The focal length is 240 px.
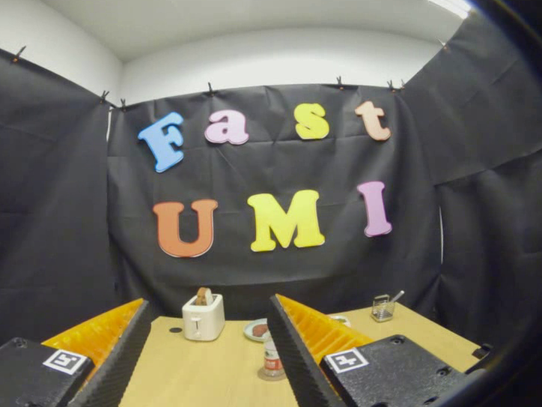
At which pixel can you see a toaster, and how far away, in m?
(203,317), 0.765 m

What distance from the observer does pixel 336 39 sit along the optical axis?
184.8 cm

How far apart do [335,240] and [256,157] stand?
0.618 metres

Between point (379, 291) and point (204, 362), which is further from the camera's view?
point (379, 291)

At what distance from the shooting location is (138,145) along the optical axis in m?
1.161

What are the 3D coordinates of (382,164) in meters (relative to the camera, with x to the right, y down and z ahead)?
(0.631, -0.235, 1.217)

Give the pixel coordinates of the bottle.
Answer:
(272, 357)

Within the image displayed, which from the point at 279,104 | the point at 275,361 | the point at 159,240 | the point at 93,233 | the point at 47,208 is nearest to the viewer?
the point at 275,361

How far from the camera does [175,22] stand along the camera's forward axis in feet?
5.072

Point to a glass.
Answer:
(382, 307)

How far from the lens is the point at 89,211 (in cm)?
88.3

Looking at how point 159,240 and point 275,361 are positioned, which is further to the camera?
point 159,240

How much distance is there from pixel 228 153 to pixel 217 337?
998mm

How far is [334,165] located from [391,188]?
36.0 centimetres

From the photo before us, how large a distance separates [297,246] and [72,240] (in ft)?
3.389

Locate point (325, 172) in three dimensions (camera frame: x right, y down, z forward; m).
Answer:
(0.288, -0.182, 1.223)

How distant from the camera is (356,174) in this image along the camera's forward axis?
3.974ft

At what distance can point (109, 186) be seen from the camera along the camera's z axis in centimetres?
104.1

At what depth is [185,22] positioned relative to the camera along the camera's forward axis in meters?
1.585

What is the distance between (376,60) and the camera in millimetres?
1794

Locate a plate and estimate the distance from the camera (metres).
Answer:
(248, 335), 0.815 metres

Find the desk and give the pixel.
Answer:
[201,393]
